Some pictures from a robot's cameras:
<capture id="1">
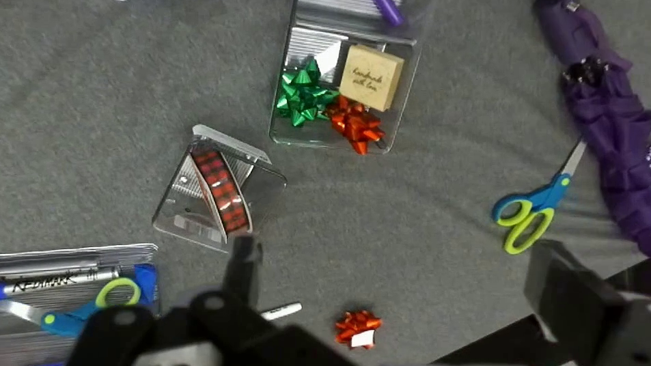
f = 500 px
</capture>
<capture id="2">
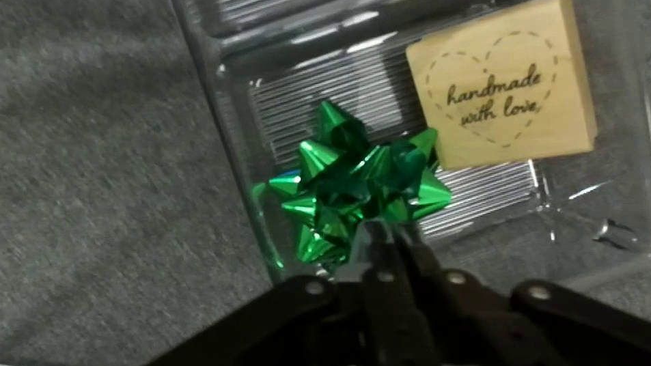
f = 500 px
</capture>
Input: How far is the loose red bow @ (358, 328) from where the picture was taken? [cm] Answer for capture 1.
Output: 65.7 centimeters
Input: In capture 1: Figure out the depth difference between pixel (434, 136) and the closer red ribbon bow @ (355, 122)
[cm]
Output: 9.4 centimeters
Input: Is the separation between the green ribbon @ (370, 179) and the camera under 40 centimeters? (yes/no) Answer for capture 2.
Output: yes
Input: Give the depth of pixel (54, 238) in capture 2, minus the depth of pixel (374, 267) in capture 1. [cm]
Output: -45.8 centimeters
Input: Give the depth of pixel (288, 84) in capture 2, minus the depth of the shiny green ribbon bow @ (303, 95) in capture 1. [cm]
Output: -30.9 centimeters
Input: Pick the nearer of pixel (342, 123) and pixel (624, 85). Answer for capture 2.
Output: pixel (342, 123)
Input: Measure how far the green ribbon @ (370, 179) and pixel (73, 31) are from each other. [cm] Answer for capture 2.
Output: 12.6 centimeters
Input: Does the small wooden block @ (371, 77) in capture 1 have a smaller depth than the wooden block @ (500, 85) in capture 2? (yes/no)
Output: no
